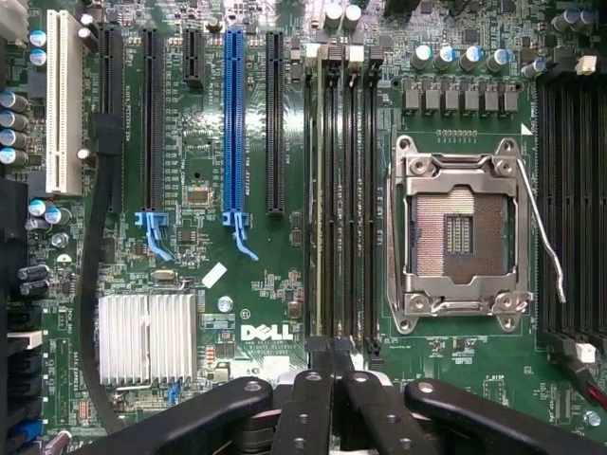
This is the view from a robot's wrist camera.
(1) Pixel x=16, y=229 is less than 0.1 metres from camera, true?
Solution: no
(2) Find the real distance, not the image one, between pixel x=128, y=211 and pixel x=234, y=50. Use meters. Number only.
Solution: 0.096
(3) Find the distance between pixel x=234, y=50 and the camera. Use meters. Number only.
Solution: 0.183
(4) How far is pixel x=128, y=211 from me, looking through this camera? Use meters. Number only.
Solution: 0.188
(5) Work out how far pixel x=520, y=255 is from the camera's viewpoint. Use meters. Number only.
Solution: 0.195
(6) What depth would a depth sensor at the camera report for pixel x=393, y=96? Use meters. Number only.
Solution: 0.195
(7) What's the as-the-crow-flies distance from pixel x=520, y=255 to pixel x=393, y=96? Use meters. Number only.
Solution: 0.107
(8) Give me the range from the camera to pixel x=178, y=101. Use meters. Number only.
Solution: 0.189
